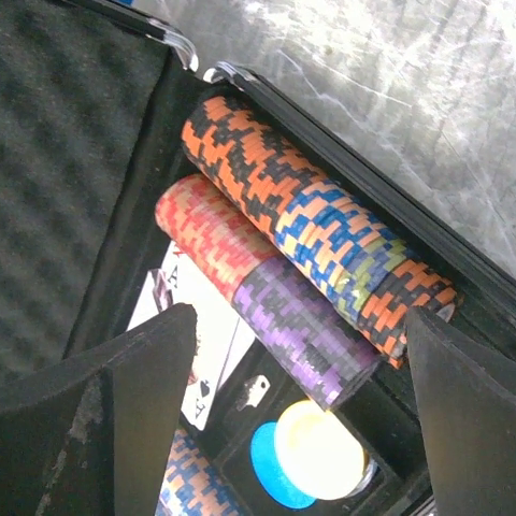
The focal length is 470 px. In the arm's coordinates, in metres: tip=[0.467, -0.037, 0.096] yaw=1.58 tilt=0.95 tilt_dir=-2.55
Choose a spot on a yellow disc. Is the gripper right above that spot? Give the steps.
Yellow disc: pixel (323, 457)
Spot straight below the gripper: (360, 295)
Error right in the image ≈ -0.036 m
Error up in the image ≈ -0.091 m
Image right, in the arm's axes = (cos(yaw), sin(yaw)) = (cos(1.58), sin(1.58)) = (-0.009, 1.000)
Image up, in the arm's axes = (-sin(yaw), cos(yaw)) = (-1.000, -0.009)
Move = error right × image right + error up × image up = -0.036 × (-0.009, 1.000) + (-0.091) × (-1.000, -0.009) = (0.091, -0.035) m
New position = tip + move = (0.467, -0.037) + (0.091, -0.035) = (0.558, -0.072) m
Distance to move = √(0.091² + (-0.035)²) = 0.097 m
Lined up (within 0.02 m)? 0.097 ≥ 0.02, so no
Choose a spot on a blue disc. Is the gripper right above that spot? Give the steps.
Blue disc: pixel (278, 486)
Spot straight below the gripper: (360, 295)
Error right in the image ≈ -0.073 m
Error up in the image ≈ -0.125 m
Image right, in the arm's axes = (cos(yaw), sin(yaw)) = (cos(1.58), sin(1.58)) = (-0.009, 1.000)
Image up, in the arm's axes = (-sin(yaw), cos(yaw)) = (-1.000, -0.009)
Move = error right × image right + error up × image up = -0.073 × (-0.009, 1.000) + (-0.125) × (-1.000, -0.009) = (0.126, -0.072) m
New position = tip + move = (0.467, -0.037) + (0.126, -0.072) = (0.593, -0.109) m
Distance to move = √(0.126² + (-0.072)²) = 0.145 m
Lined up (within 0.02 m)? 0.145 ≥ 0.02, so no
